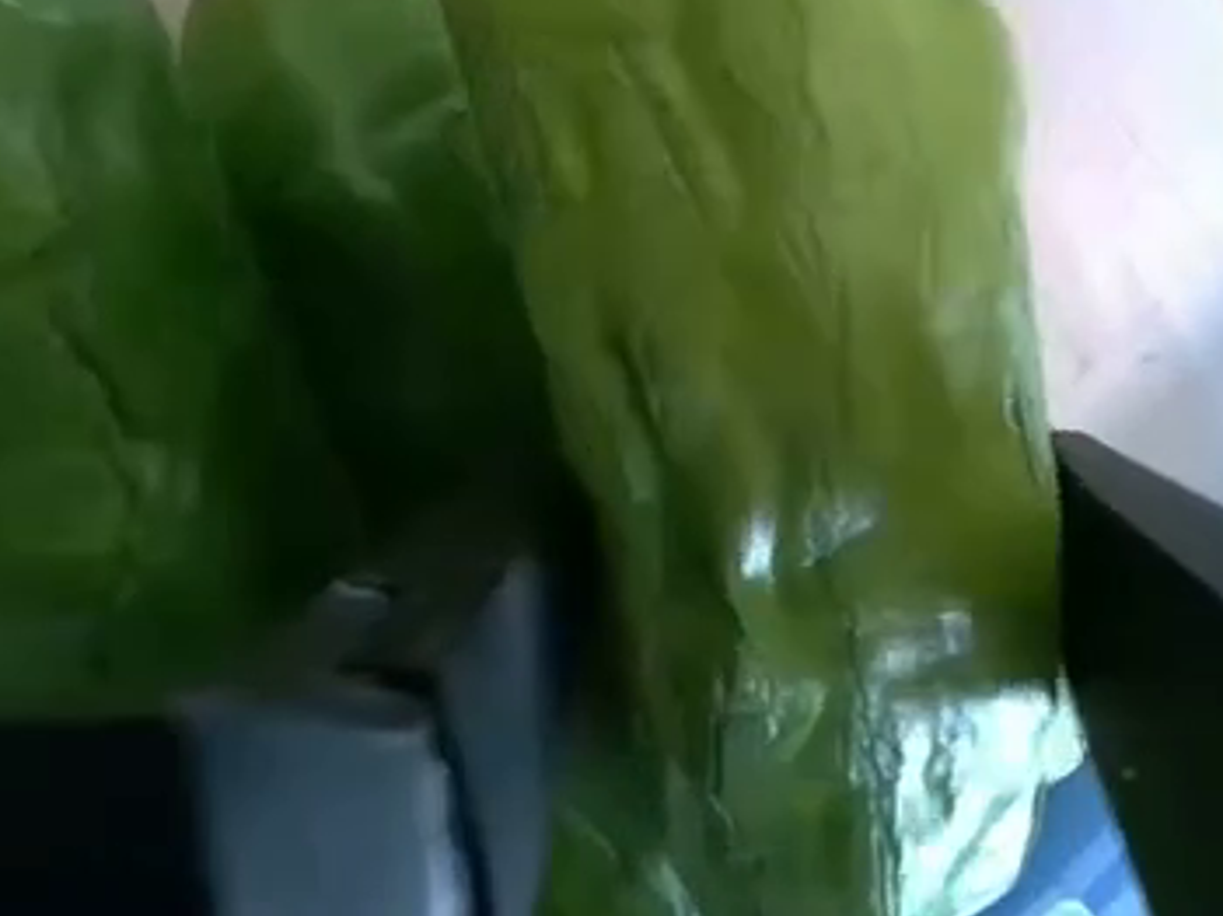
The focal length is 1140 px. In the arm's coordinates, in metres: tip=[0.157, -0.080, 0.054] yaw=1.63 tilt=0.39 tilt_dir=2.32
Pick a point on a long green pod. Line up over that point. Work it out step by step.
Long green pod: at (756, 337)
Where the gripper would land: (827, 494)
Error right in the picture ≈ -0.015 m
Error up in the picture ≈ 0.019 m
Picture right, in the arm's axes = (cos(yaw), sin(yaw)) = (cos(1.63), sin(1.63)) = (-0.059, 0.998)
Picture up, in the arm's axes = (-sin(yaw), cos(yaw)) = (-0.998, -0.059)
Move = error right × picture right + error up × picture up = -0.015 × (-0.059, 0.998) + 0.019 × (-0.998, -0.059) = (-0.018, -0.016) m
Goal = tip + move = (0.157, -0.080) + (-0.018, -0.016) = (0.139, -0.096) m
Distance to move = √((-0.018)² + (-0.016)²) = 0.024 m
Lined up to begin with (within 0.02 m)? 0.024 ≥ 0.02, so no
